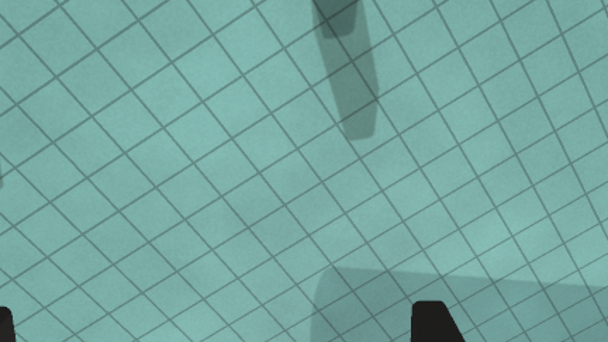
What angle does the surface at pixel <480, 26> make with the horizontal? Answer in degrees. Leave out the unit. 0
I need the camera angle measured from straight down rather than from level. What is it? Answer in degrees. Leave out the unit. 27
